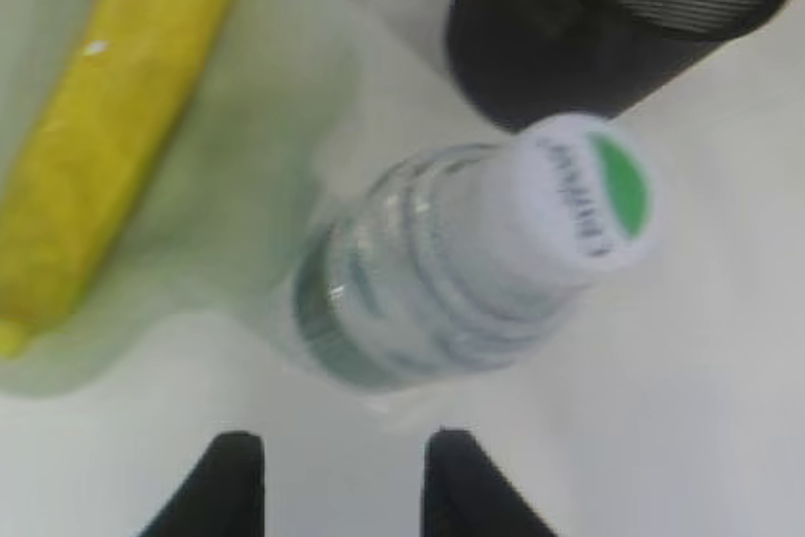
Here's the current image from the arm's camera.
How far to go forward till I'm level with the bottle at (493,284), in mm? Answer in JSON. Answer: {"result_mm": 65}
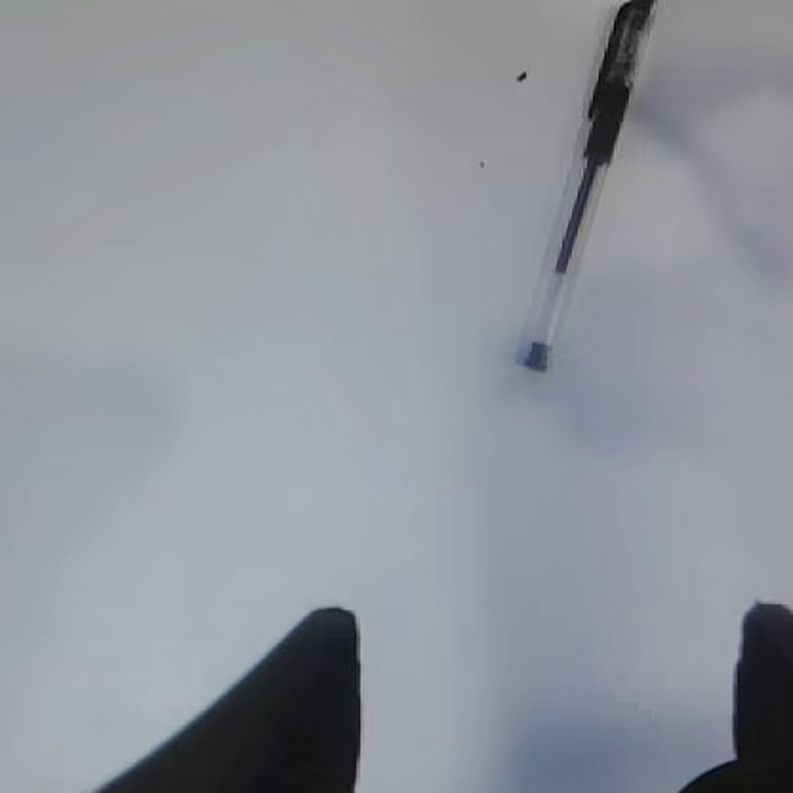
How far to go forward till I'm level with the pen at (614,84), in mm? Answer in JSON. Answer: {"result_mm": 272}
